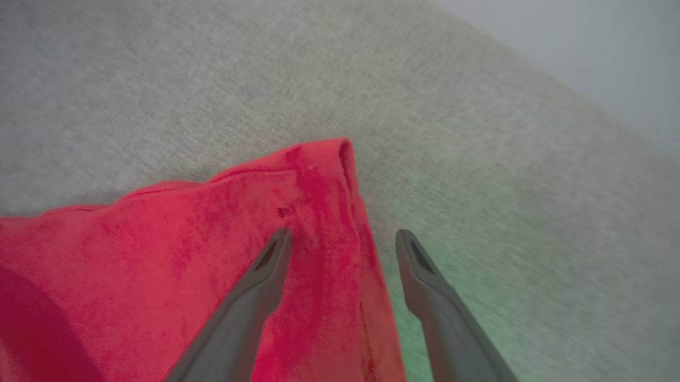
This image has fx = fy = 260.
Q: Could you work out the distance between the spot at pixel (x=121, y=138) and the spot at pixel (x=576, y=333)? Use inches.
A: around 9.5 in
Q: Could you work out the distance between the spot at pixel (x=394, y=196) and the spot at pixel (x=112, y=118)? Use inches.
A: around 5.6 in
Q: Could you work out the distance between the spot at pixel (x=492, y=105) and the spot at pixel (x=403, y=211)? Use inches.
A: around 3.2 in
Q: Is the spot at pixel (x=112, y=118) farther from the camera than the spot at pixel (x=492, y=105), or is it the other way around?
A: the spot at pixel (x=492, y=105)
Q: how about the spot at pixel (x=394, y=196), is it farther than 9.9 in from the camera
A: no
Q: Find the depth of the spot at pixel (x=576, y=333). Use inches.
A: around 4.9 in
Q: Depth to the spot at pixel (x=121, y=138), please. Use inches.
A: around 4.8 in
